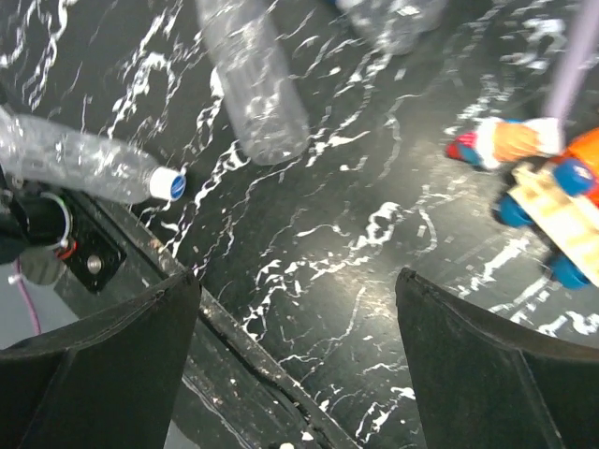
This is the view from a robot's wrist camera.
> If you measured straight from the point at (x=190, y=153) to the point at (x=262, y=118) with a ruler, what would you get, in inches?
4.1 inches
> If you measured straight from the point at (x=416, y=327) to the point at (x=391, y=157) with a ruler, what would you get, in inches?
9.3 inches
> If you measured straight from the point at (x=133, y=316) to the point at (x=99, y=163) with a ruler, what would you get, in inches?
12.6 inches
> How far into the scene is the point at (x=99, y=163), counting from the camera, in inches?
14.1 inches
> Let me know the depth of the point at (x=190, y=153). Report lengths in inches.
15.4 inches
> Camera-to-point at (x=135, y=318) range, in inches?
3.6 inches
